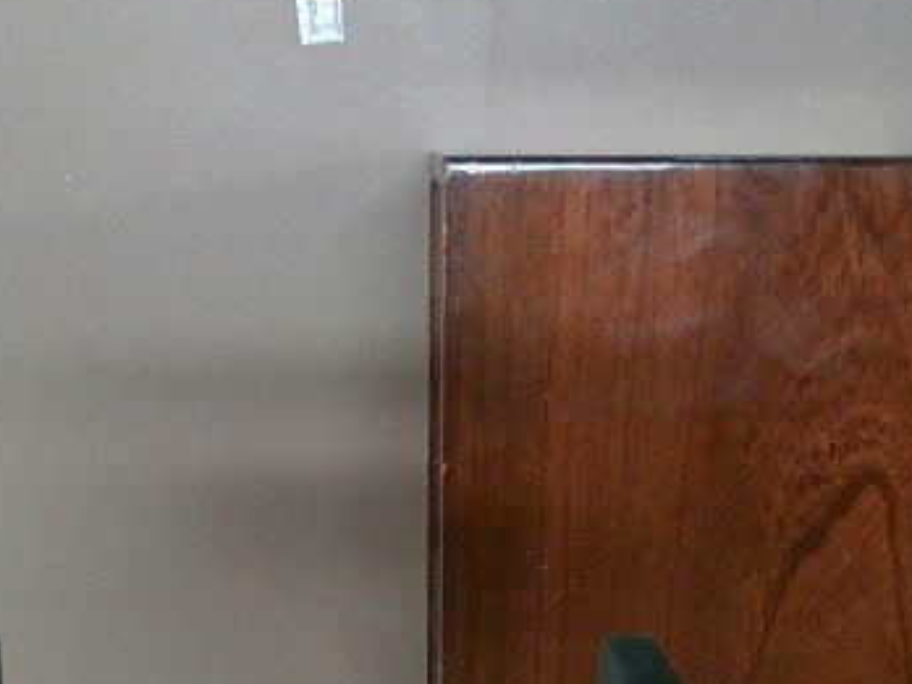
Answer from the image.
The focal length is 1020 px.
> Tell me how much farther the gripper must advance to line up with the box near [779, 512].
About 20.3 centimeters
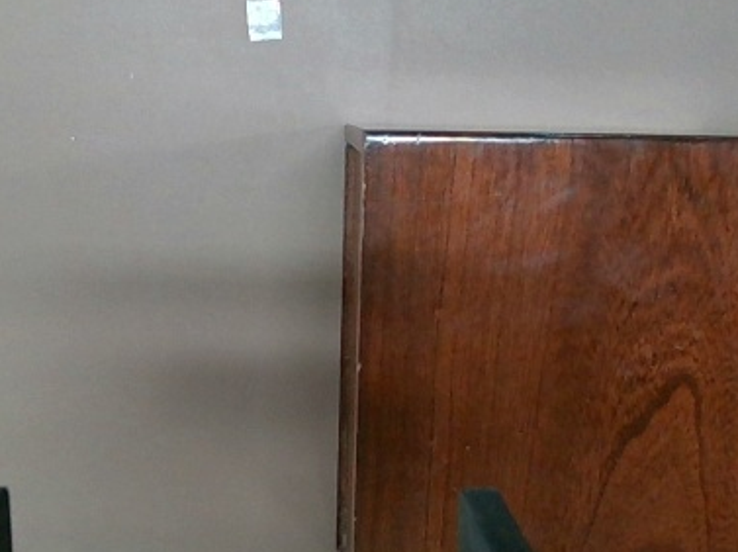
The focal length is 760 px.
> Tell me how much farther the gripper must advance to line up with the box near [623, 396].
About 19.7 centimeters
